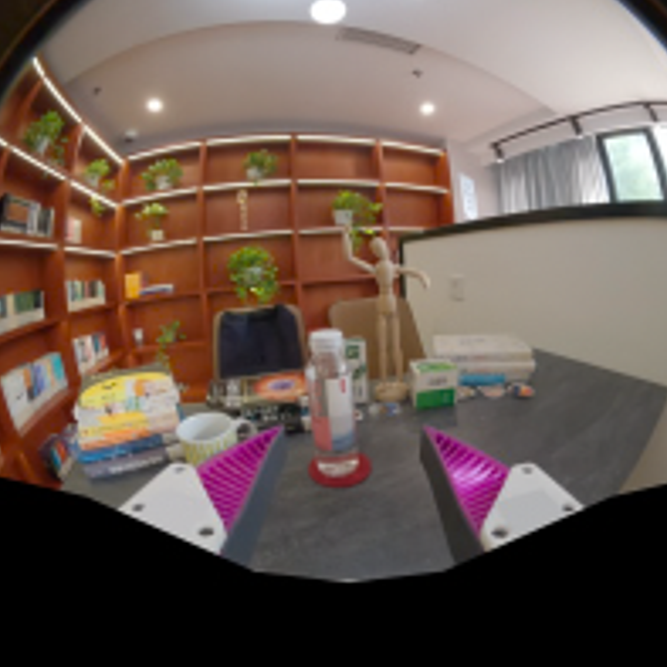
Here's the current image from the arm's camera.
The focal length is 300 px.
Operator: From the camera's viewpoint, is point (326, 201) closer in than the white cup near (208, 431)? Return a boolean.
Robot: False
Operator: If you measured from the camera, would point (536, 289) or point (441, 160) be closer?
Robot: Point (536, 289)
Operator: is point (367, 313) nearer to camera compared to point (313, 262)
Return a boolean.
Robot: True
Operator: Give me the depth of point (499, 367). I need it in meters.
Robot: Around 0.55 m
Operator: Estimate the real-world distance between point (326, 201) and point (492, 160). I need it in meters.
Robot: Around 1.83 m
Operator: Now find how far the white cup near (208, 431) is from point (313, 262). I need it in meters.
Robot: Around 2.26 m
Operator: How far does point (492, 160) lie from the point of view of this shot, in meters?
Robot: Around 2.37 m
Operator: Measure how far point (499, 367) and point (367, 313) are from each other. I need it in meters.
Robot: Around 0.72 m
